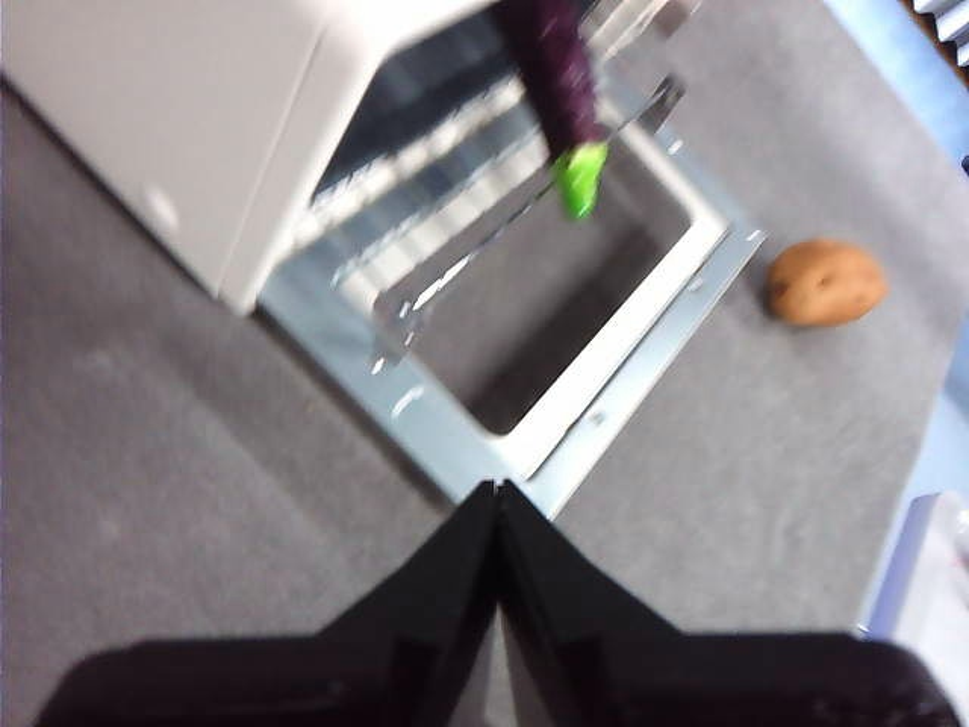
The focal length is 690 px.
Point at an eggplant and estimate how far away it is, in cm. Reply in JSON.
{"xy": [551, 73], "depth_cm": 31.9}
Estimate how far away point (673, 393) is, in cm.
43.8
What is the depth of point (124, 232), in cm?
31.0
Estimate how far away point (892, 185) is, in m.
0.659
